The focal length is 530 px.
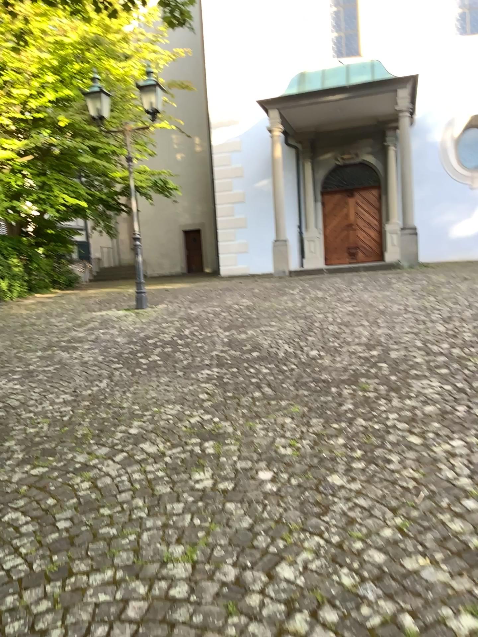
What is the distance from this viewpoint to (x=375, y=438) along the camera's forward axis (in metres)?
2.80

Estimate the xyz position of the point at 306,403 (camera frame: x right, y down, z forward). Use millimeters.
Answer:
(444, 596, 3449)

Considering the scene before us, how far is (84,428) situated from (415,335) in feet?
9.43

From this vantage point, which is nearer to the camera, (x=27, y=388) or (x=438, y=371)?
(x=438, y=371)

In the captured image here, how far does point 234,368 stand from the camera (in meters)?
4.43

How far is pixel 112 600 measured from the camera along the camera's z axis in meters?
1.75

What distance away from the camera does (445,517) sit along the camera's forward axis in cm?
204

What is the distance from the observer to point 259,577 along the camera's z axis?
1.80 m

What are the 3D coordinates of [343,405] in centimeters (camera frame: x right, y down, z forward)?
(66, 59, 333)

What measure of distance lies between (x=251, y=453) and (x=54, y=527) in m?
1.02

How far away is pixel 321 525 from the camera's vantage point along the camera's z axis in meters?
2.06

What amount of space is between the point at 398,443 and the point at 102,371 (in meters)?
2.99

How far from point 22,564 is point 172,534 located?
0.57 m

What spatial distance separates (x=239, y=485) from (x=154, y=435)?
2.91 feet

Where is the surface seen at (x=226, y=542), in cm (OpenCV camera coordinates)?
(-4, 88, 202)

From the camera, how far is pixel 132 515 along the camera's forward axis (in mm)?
2297

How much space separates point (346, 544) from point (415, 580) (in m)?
0.28

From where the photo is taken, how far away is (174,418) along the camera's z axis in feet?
11.3

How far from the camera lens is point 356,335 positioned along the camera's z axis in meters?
4.90
